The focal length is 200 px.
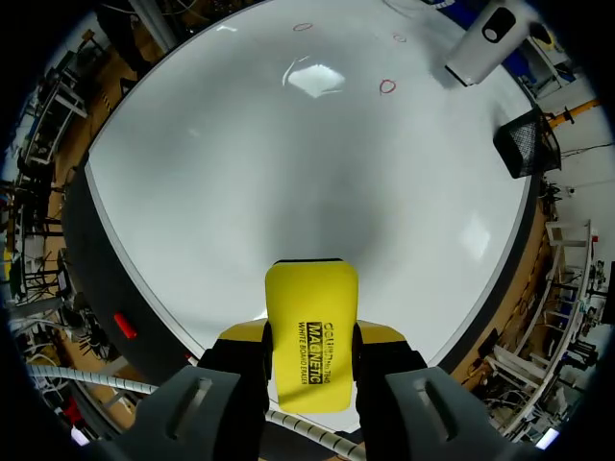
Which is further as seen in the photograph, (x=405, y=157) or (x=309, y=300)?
(x=405, y=157)

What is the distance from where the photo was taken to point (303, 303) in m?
0.092

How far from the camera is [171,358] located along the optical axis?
16.2 cm

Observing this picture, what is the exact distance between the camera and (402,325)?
172mm

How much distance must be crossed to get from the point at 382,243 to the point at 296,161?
10.4 cm

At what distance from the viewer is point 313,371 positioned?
0.293ft

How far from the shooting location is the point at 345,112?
172mm

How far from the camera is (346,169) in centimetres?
17.1

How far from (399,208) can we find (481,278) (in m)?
0.148

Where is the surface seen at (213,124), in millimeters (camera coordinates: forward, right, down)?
(167, -101, -113)

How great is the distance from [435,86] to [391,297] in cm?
27.3

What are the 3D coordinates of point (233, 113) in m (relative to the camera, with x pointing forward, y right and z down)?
(0.168, -0.081, -0.123)

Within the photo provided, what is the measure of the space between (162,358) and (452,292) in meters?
0.346

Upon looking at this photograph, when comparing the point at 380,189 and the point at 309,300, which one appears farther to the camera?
the point at 380,189

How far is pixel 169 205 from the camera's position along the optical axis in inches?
6.42

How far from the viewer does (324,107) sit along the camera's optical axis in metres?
0.171

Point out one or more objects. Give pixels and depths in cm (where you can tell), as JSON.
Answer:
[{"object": "probe", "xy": [487, 40]}, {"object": "eraser", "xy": [309, 331], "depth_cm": 9.0}]
